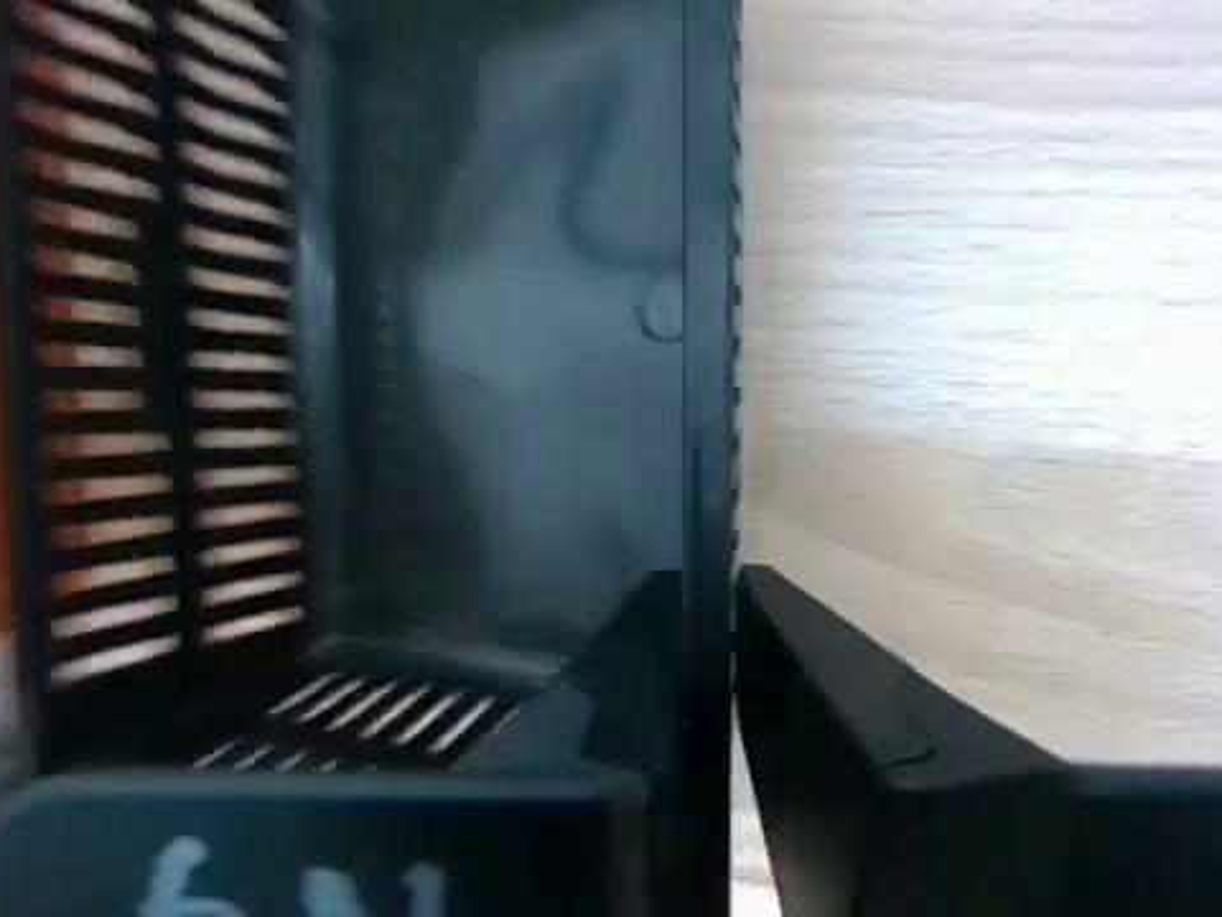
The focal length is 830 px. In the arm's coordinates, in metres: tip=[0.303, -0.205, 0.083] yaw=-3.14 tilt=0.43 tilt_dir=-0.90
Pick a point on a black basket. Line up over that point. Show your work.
Black basket: pixel (497, 334)
Where the gripper would land: (743, 556)
Gap right in the image ≈ -0.048 m
Gap up in the image ≈ 0.042 m
Image right, in the arm's axes = (cos(yaw), sin(yaw)) = (cos(-3.14), sin(-3.14)) = (-1.000, -0.002)
Image up, in the arm's axes = (-sin(yaw), cos(yaw)) = (0.002, -1.000)
Move = gap right × image right + gap up × image up = -0.048 × (-1.000, -0.002) + 0.042 × (0.002, -1.000) = (0.048, -0.042) m
Goal = tip + move = (0.303, -0.205) + (0.048, -0.042) = (0.351, -0.247) m
Distance to move = √(0.048² + (-0.042)²) = 0.064 m
Lined up before the move (within 0.02 m)? 0.064 ≥ 0.02, so no
